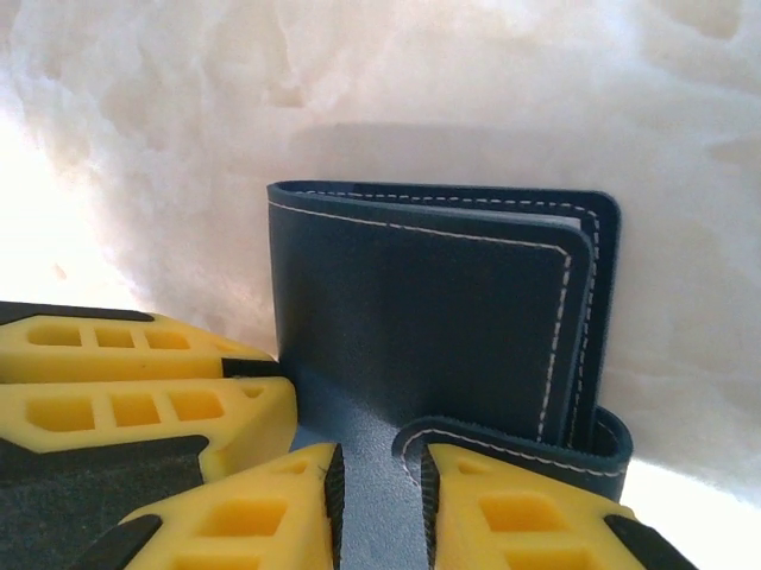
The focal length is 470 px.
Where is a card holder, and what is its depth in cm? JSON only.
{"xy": [442, 311], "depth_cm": 8.8}
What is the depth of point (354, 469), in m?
0.112
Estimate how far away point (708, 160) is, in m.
0.078
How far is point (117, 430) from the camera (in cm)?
8.1
